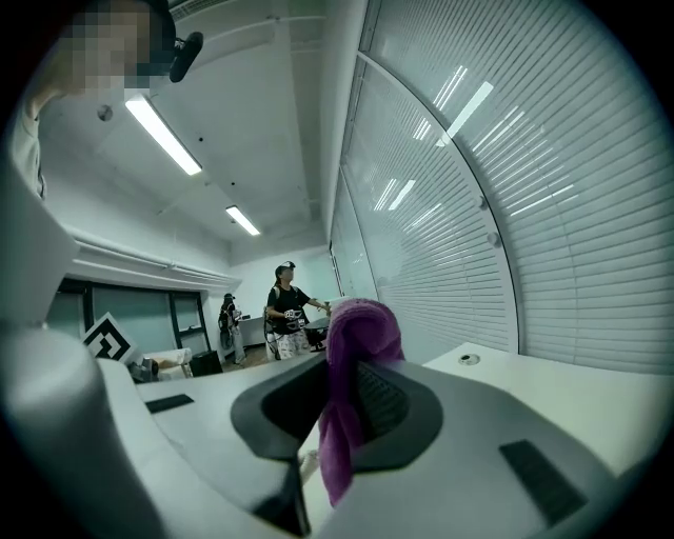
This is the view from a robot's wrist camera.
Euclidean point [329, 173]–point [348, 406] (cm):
255.0
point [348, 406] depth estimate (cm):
8.8
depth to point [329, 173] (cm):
209.1
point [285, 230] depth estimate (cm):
456.8
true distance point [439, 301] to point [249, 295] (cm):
459.9
